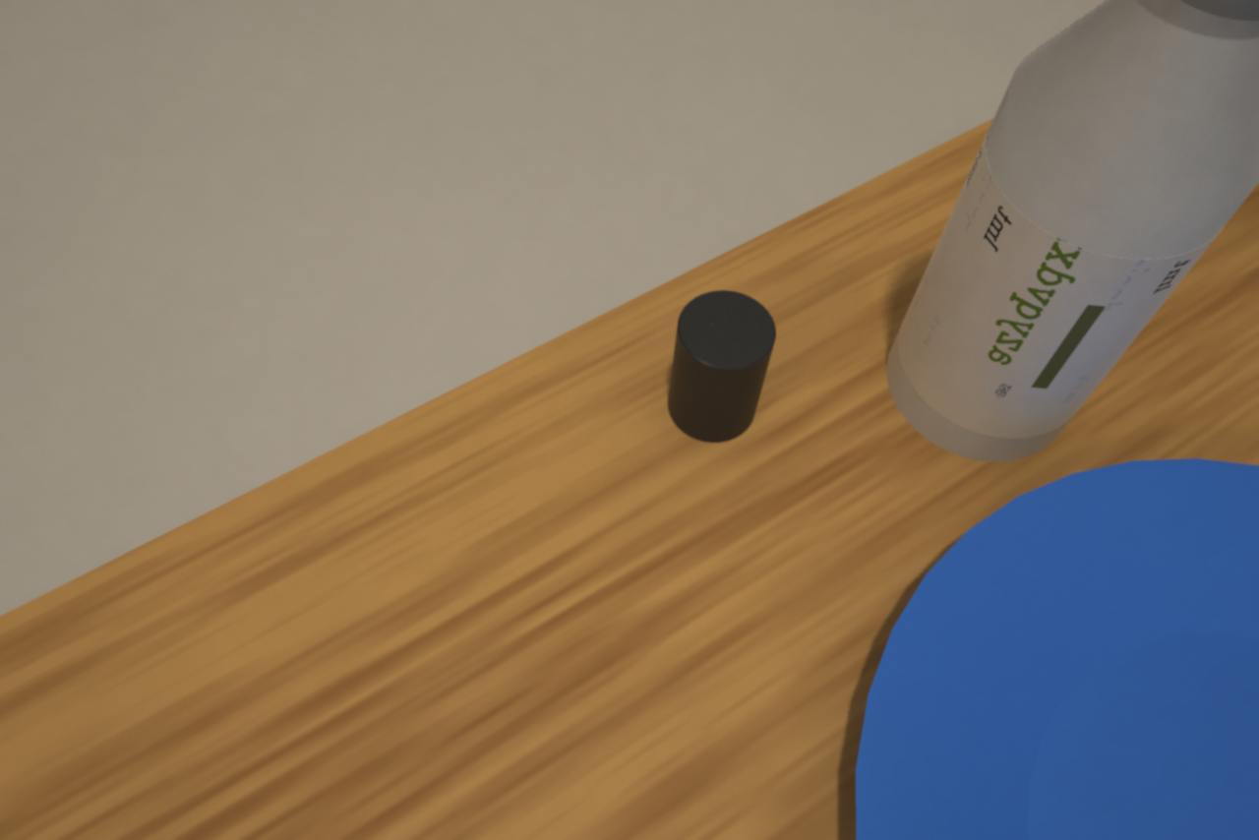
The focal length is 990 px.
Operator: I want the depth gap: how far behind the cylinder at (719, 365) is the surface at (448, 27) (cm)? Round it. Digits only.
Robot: 14
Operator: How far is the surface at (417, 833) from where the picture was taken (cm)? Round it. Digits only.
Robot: 25
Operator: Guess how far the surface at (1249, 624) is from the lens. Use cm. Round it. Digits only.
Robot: 29
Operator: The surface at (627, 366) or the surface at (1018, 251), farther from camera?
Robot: surface at (627, 366)
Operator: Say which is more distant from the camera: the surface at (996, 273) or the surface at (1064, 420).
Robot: surface at (1064, 420)
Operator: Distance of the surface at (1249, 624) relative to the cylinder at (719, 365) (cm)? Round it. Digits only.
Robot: 17
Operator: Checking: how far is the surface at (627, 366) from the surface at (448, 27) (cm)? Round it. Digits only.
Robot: 19
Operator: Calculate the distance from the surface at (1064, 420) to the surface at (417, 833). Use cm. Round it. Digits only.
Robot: 22
